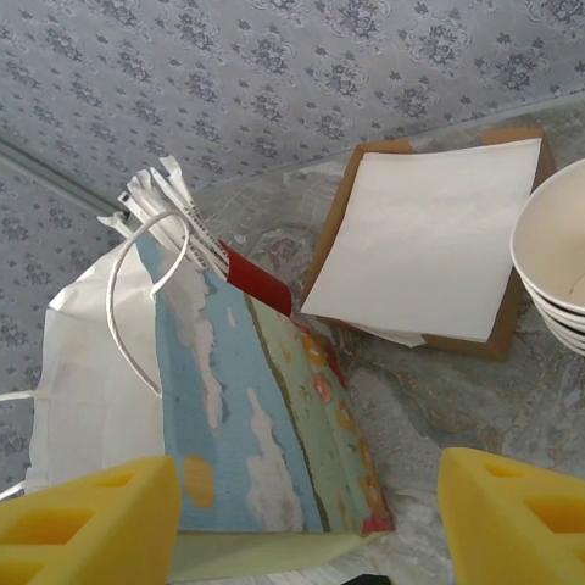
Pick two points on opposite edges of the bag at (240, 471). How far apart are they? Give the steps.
True size ~ 29.5 cm
Edge pixels: (43, 356), (361, 542)
Size in pixels = sqrt((361 - 43)**2 + (542 - 356)**2) = 368 px
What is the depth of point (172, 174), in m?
0.50
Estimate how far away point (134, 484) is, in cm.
7.7
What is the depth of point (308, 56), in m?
0.53
